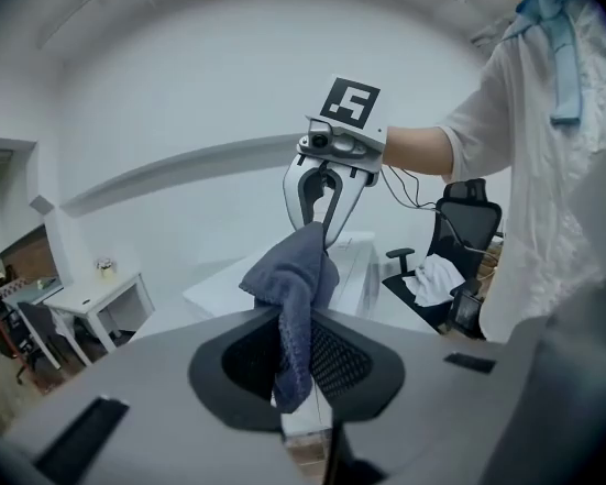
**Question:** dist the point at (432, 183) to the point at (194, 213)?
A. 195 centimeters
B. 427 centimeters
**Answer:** A

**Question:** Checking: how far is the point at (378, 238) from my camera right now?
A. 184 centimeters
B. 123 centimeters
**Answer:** B

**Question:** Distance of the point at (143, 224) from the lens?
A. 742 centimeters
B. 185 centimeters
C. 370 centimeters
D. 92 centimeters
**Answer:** D

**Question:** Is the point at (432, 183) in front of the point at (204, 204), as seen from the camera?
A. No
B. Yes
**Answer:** A

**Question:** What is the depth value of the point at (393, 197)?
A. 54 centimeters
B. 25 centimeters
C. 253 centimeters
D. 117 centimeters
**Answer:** D

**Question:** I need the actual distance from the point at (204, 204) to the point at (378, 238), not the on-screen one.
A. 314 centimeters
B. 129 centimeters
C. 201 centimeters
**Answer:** B

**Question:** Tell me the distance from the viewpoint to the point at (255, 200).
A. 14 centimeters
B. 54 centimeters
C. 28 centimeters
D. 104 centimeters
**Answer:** D

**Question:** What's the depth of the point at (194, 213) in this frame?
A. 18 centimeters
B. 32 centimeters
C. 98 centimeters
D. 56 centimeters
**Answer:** C

